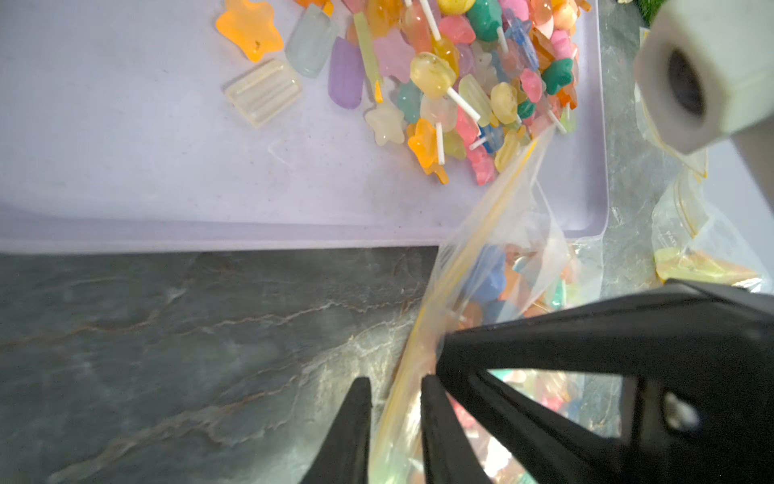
How much do the fingers need to go left or right to get in line with the ziploc bag near (x=683, y=214)? (in mm)
Right 353 mm.

Must the end effector translate rightward to align with the lilac tray near (x=138, y=167)? Yes or no?
No.

If the end effector travels 100 mm straight along where it's pointed, does it stop short of the ziploc bag near (x=683, y=214)? Yes or no?
Yes.

Determine, in the wrist camera frame, whether the TCP must shift up or down to point straight at the lilac tray near (x=138, y=167).
Up.

camera to the lilac tray near (x=138, y=167) distance pls
(in mm)
Approximately 84 mm.

